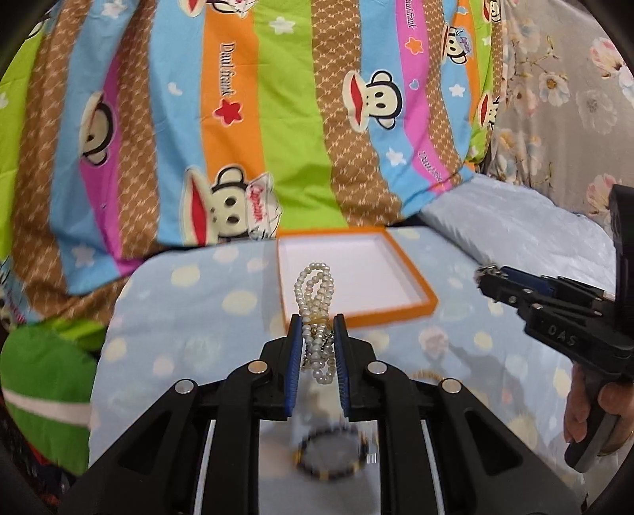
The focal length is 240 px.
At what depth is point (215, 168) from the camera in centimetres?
43.7

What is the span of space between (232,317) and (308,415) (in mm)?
159

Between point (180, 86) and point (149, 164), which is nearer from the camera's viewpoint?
point (180, 86)

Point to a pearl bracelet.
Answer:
(315, 301)

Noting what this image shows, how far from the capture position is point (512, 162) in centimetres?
86.1

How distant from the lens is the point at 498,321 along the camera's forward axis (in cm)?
29.9

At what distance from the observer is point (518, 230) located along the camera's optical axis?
1.613 ft

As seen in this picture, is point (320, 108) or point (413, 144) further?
point (413, 144)

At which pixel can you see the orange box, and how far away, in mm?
(357,273), 390 mm

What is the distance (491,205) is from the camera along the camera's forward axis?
0.599 metres

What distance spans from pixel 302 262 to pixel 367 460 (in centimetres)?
30.8

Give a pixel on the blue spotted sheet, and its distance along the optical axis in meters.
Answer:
[190, 301], 0.313 meters

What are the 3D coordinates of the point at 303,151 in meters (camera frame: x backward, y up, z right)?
(-0.507, 0.235, -0.029)

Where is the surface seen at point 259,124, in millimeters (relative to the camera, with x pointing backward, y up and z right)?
(-475, 294, -126)

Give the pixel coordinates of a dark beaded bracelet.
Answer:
[331, 456]

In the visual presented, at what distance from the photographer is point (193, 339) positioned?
26.4 cm

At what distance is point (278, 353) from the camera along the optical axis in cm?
8.0

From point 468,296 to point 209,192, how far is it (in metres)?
0.506

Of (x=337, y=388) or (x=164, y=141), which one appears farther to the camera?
(x=164, y=141)

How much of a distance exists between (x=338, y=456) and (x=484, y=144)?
1.187 m

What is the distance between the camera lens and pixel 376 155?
0.573m
